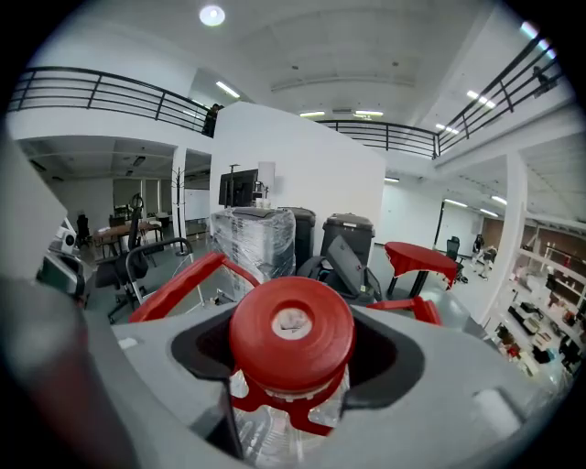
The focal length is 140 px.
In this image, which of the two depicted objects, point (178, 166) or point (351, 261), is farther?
point (178, 166)

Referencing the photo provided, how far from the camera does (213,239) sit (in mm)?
1120

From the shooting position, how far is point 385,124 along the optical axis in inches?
106.35

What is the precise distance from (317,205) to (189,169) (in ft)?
19.914

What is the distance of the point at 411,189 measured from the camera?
11.884ft

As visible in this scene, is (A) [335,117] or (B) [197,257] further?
(A) [335,117]

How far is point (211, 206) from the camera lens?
339.1 centimetres

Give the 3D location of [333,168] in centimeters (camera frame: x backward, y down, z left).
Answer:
(-209.0, -115.9, -65.6)

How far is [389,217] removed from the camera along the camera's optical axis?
4.091 metres

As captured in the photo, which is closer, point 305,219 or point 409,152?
point 305,219

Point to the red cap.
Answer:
[291,332]

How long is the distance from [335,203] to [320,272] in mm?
1517

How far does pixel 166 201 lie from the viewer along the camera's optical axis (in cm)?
589.9

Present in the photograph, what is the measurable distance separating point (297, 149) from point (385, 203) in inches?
139.28

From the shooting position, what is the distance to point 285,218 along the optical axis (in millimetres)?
1057

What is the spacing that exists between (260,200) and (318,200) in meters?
1.354

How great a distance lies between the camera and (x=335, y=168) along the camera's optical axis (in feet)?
6.818

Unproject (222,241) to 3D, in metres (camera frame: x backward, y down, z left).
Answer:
(-1.055, 0.021, 0.572)
